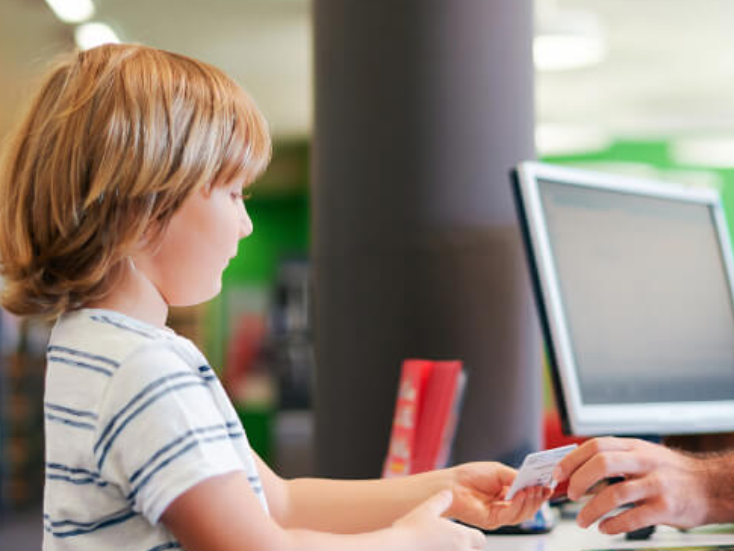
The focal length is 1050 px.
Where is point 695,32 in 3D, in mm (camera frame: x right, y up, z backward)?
(1956, 1451, -6428)

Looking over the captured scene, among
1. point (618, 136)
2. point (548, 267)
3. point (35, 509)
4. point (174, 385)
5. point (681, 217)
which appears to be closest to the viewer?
point (174, 385)

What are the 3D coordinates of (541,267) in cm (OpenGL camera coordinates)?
(22, 1, -134)

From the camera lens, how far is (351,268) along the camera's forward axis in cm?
166

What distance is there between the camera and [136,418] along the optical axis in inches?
33.2

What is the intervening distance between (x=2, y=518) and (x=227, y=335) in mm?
3569

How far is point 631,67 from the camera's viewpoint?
7242 mm

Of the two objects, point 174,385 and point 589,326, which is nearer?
point 174,385

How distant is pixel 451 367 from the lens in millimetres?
1389

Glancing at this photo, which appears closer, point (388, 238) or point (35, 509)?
point (388, 238)

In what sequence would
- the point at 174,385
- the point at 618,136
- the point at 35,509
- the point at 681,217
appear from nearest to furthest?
the point at 174,385
the point at 681,217
the point at 35,509
the point at 618,136

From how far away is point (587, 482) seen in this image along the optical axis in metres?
1.11

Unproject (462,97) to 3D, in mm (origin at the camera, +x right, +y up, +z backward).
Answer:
(148, 278, -1655)

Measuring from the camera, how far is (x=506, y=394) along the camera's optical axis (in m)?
1.61

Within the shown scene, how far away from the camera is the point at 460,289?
161 cm

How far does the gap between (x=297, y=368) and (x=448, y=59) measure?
7595 millimetres

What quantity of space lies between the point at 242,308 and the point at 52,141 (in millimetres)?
9718

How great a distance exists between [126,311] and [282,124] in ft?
27.4

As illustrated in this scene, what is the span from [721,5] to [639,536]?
512 cm

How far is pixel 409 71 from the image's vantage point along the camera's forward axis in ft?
5.46

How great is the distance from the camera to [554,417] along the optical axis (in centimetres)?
475

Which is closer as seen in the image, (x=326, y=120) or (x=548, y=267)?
(x=548, y=267)

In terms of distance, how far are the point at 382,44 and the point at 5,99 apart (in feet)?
21.6
